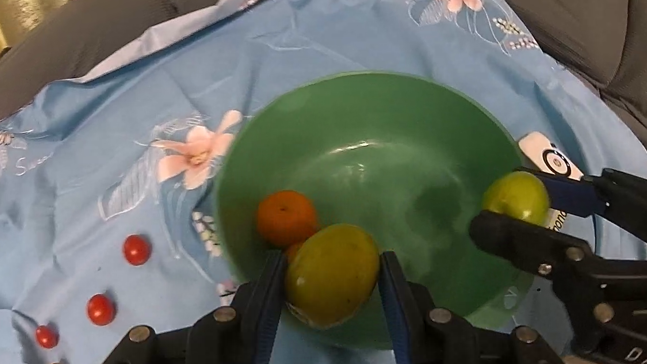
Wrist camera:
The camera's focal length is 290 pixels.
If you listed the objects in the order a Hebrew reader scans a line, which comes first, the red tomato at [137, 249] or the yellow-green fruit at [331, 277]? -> the yellow-green fruit
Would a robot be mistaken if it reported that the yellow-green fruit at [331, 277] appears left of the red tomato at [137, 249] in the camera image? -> yes
